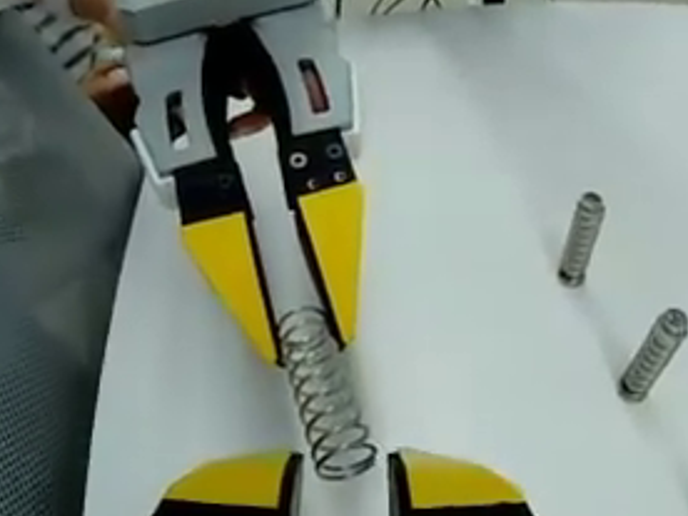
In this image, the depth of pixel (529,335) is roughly 26 cm.
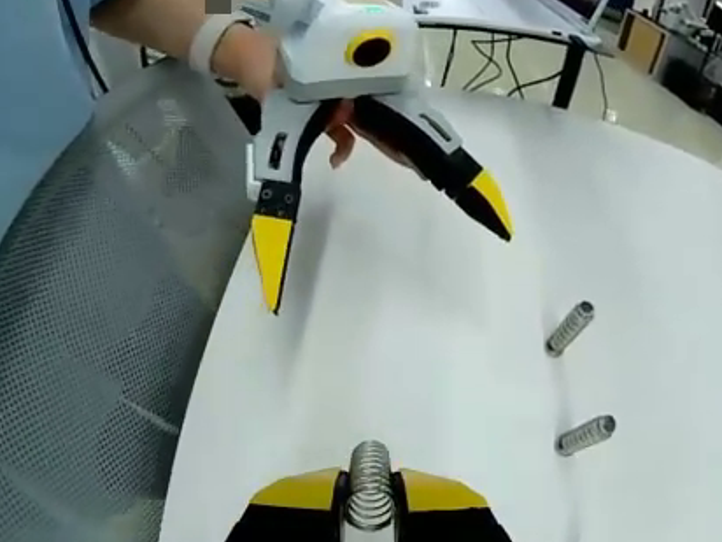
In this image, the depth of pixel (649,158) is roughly 44 cm.
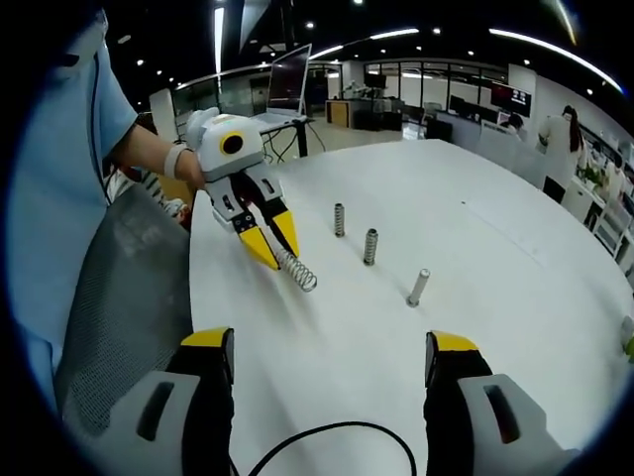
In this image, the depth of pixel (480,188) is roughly 49 cm.
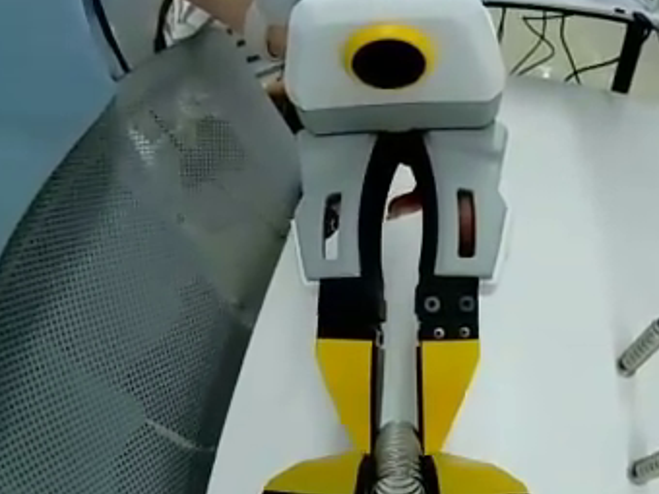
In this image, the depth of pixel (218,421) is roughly 27 cm.
